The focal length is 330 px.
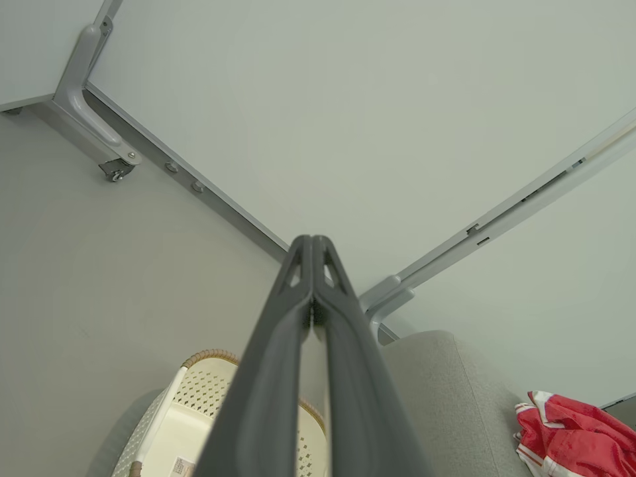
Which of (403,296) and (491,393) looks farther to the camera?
(403,296)

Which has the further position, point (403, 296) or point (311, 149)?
point (403, 296)

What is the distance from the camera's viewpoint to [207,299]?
2.339 ft

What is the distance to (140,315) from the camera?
1.904 ft

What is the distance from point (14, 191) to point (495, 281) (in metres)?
1.162

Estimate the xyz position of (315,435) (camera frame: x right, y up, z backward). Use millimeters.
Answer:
(-5, -324, -537)

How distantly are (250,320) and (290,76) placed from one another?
1.848ft

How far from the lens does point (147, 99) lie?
2.409 feet

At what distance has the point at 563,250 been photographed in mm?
896

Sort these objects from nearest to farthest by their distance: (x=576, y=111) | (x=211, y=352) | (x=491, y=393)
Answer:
(x=211, y=352) → (x=491, y=393) → (x=576, y=111)

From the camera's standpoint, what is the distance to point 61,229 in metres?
0.559

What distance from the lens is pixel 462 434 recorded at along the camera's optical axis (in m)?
0.549

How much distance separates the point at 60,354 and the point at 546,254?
1112 millimetres

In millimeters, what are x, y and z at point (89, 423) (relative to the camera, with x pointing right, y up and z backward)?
(-322, -262, -435)

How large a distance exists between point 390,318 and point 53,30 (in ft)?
3.532

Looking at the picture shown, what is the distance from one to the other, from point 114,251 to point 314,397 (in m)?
0.547

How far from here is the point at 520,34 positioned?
63.2 cm

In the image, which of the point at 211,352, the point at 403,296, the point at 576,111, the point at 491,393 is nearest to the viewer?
the point at 211,352

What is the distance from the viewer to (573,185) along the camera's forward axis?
0.798 metres

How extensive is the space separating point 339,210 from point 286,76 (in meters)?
0.353

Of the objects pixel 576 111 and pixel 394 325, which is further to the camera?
pixel 394 325

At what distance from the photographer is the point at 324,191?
83.9 cm

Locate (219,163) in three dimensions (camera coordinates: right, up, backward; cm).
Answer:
(-25.2, 19.4, -81.3)
